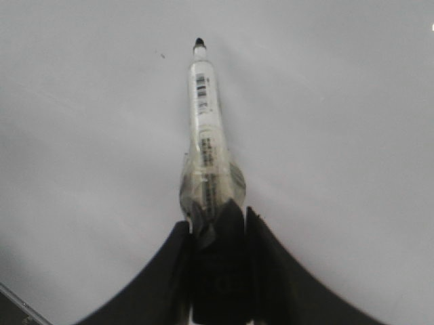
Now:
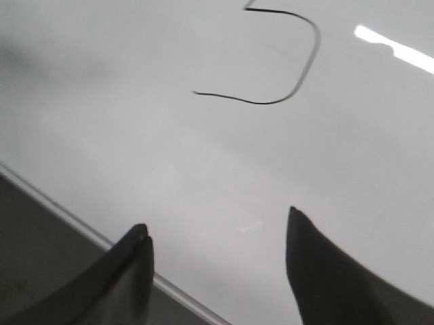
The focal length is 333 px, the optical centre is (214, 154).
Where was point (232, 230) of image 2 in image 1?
out of view
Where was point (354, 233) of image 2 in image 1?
out of view
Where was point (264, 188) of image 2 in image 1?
out of view
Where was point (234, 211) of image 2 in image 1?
out of view
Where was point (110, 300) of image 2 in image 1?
on the gripper
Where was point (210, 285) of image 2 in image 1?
out of view
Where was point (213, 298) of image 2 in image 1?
out of view
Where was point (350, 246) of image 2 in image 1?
out of view
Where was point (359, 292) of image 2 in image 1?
on the gripper
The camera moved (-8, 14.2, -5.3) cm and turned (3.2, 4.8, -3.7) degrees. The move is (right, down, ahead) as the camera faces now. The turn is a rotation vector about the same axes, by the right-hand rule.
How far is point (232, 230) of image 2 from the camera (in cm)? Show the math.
In image 1: out of view, so can't triangulate
Depth by eye ≈ 35.8 cm
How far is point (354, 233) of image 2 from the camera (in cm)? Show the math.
In image 1: out of view, so can't triangulate
Depth by eye ≈ 31.0 cm
